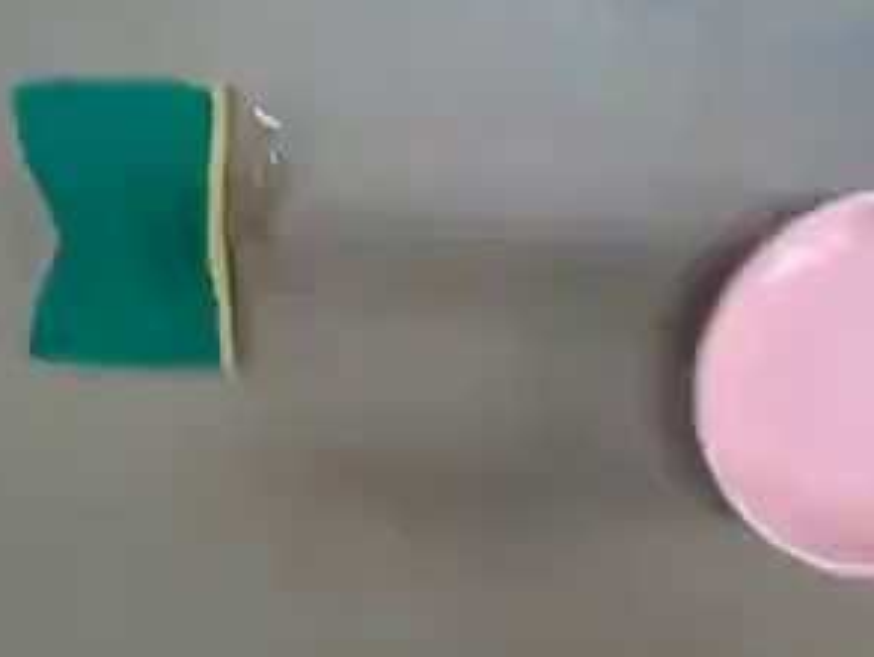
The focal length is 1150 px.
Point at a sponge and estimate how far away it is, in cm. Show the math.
Pixel: (126, 153)
Edge pixels: (122, 77), (127, 366)
Size in the image = sqrt((127 - 122)^2 + (366 - 77)^2) = 289 px
Physical size: about 10.3 cm
Distance = focal length * physical size / size in the image = 1150 * 10.3 / 289 = 41.0 cm
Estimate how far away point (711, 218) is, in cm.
42.4
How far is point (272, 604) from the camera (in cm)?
46.3
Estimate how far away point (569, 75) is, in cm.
41.2
